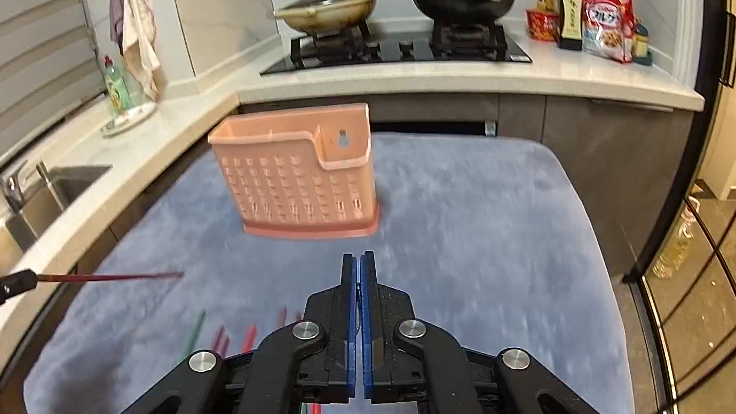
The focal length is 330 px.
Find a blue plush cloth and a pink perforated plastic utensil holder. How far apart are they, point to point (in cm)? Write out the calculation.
Blue plush cloth: at (485, 234), depth ≈ 37.6 cm
Pink perforated plastic utensil holder: at (299, 177), depth ≈ 36.1 cm
Gap across the image ≈ 22.9 cm
Depth gap = 37.6 - 36.1 = 1.5 cm
Total distance = sqrt(gap across the image^2 + depth gap^2) = sqrt(22.9^2 + 1.5^2) = 22.9 cm
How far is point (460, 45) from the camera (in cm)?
86.8
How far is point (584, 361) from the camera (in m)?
0.22
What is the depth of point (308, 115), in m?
0.39
